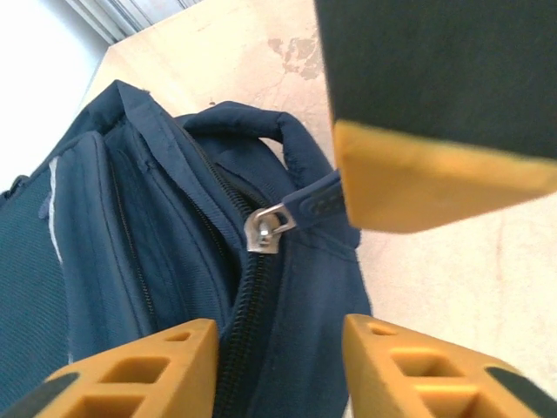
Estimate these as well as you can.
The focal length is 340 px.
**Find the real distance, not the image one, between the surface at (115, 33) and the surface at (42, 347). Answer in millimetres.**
579 mm

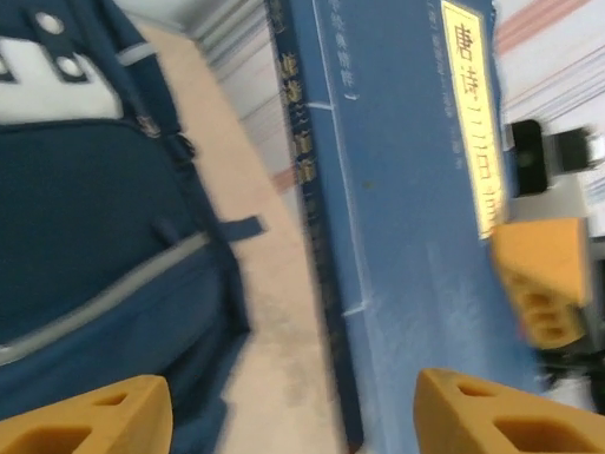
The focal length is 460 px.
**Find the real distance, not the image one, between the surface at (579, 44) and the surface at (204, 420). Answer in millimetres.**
585 mm

